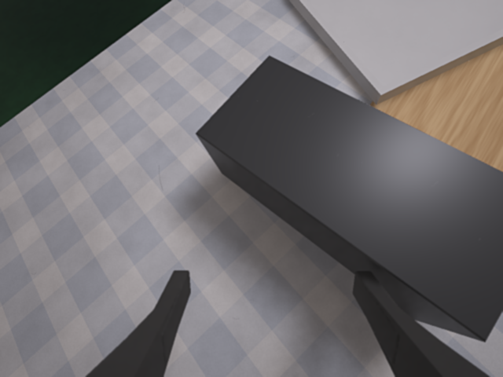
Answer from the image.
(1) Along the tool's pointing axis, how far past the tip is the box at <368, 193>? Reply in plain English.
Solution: Looking down the gripper's axis, the fingertips are behind the box at <368, 193> by 0.8 centimeters.
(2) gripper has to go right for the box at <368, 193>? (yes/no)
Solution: Yes.
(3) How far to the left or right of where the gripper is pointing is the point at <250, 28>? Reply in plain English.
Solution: The left/right gap between the gripper fingers and the point at <250, 28> measures 1.3 centimeters left.
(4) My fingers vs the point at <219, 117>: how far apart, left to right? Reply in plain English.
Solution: Seen from the wrist camera, the point at <219, 117> is offset from the fingertips by 3.0 centimeters left.
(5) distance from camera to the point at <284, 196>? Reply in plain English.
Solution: The point at <284, 196> is at a depth of 13.2 centimeters.
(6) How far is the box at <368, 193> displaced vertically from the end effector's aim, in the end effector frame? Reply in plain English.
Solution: Looking through the wrist camera, the vertical separation between the gripper's forward line and the box at <368, 193> is 4.6 centimeters up.
